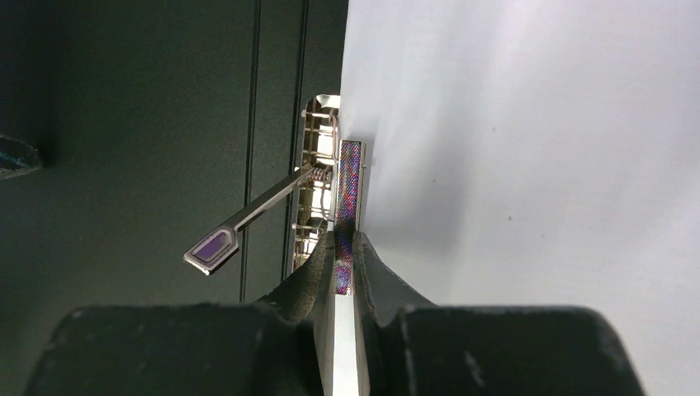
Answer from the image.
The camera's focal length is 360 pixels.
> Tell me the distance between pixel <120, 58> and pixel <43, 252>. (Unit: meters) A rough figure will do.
0.12 m.
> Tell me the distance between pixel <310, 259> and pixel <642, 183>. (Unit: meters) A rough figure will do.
0.13 m.
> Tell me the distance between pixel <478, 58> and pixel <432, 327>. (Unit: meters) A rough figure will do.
0.13 m.
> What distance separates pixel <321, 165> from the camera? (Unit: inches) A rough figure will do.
6 in.
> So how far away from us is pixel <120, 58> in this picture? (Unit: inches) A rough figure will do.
6 in.
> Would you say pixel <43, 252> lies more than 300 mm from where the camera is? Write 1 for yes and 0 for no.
0
